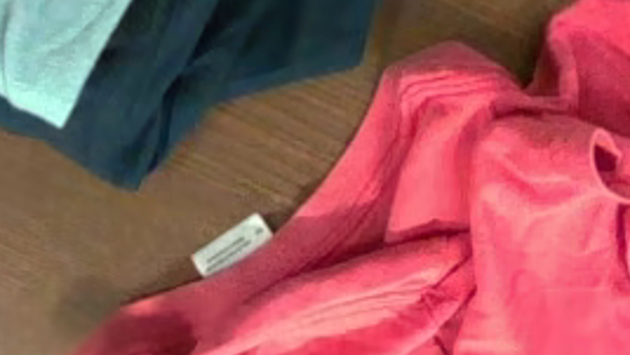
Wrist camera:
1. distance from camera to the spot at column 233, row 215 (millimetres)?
312 millimetres, roughly.
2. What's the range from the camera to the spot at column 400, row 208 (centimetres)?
29.5 centimetres.
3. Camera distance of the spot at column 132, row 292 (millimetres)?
The camera is 312 millimetres from the spot at column 132, row 292.
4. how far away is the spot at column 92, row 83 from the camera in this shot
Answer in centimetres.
26.3 centimetres or so.
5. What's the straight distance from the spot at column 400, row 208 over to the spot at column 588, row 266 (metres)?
Approximately 0.074 metres.
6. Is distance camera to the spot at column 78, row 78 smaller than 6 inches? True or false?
false
